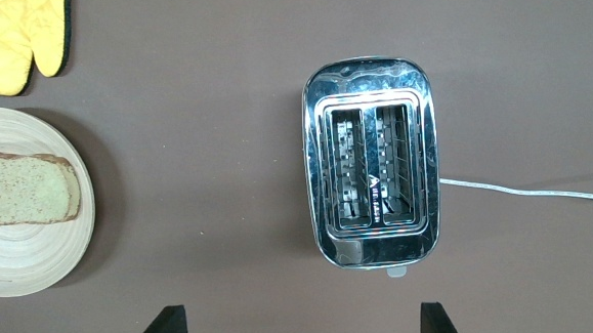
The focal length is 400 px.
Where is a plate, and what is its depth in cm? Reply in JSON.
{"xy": [39, 254], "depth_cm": 64.2}
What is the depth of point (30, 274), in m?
0.64
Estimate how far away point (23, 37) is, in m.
0.61
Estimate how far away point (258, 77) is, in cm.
62.9
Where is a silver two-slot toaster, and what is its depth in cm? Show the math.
Position in the image: (372, 167)
Opposite edges: (366, 57), (376, 267)
Span in pixels = sqrt((376 - 366)**2 + (267 - 57)**2) = 210 px
Physical span ~ 24.6 cm
Depth = focal length * physical span / span in pixels = 400 * 24.6 / 210 = 46.9 cm
